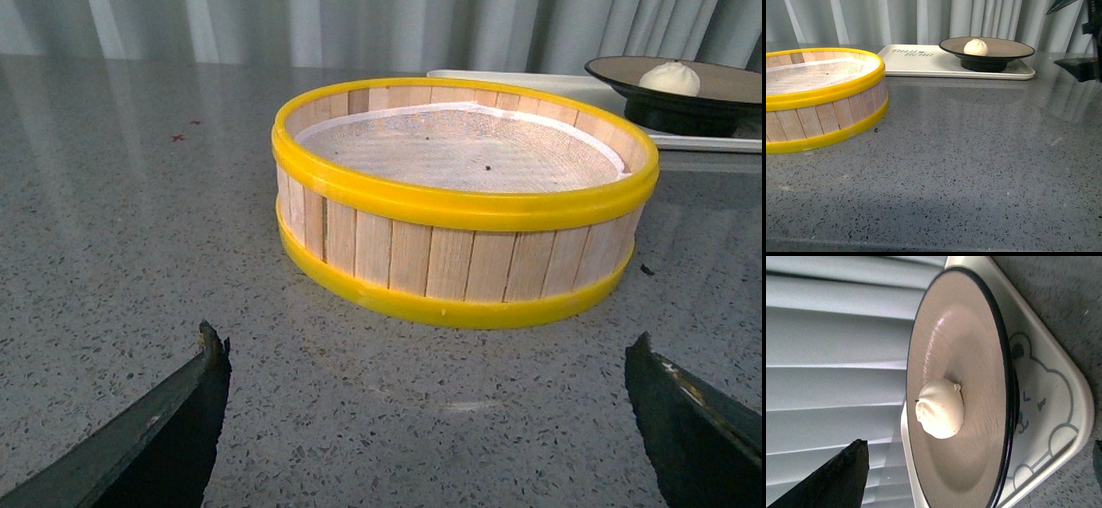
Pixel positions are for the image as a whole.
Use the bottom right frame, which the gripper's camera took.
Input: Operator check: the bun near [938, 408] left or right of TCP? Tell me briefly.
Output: To center on the bun near [938, 408], the arm must translate left.
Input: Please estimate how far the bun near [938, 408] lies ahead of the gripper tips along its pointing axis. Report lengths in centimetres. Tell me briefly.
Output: The gripper's remaining advance to be level with the bun near [938, 408] is 12.3 centimetres.
